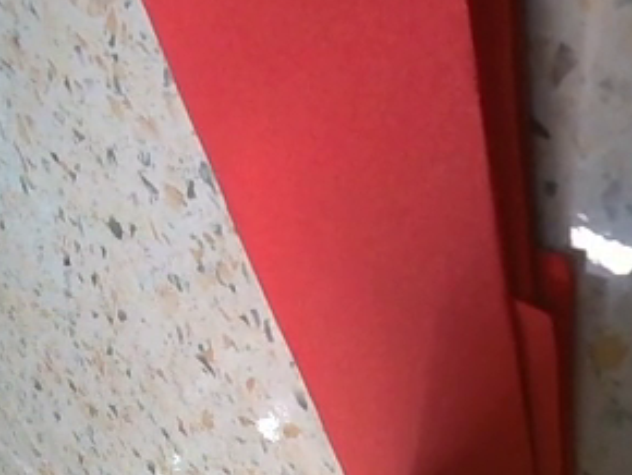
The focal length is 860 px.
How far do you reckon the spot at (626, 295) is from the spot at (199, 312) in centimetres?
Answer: Around 6.7 cm.
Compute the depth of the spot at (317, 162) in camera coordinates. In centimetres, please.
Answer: Around 8.0 cm.
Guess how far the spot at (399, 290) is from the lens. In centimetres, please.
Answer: Around 7.8 cm.
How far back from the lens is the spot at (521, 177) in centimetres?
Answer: Around 6.5 cm.
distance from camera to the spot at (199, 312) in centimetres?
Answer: Around 11.6 cm.
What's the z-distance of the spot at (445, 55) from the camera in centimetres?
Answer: Around 6.3 cm.
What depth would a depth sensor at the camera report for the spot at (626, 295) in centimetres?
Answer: Around 6.2 cm.
